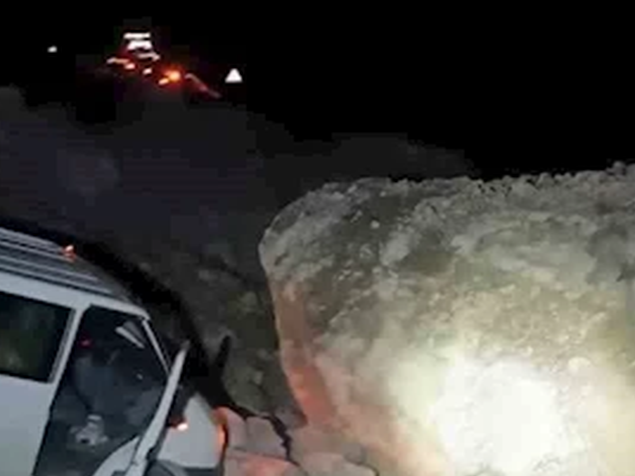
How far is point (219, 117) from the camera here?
2339 centimetres

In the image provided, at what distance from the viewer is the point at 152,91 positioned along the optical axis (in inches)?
990

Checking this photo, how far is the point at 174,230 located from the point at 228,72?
78.9 feet

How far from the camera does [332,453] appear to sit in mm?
10632

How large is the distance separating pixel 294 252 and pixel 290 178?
10827 millimetres

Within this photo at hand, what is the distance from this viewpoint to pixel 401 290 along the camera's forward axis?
10181mm

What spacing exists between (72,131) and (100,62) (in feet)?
31.7

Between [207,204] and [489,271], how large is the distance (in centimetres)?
1002

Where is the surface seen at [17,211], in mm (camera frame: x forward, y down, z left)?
(17681, -322, 3701)

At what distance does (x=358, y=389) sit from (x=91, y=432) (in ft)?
6.32

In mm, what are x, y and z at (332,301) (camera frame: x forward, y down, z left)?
(10435, 466, -112)

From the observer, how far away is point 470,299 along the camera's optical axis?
10009mm

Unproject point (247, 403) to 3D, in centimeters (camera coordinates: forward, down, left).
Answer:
(1334, 154, 65)

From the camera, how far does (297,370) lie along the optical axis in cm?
1110

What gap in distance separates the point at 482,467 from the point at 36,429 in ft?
9.98

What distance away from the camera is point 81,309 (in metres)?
9.67

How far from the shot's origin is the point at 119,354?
1016 cm

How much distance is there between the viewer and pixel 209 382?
1311cm
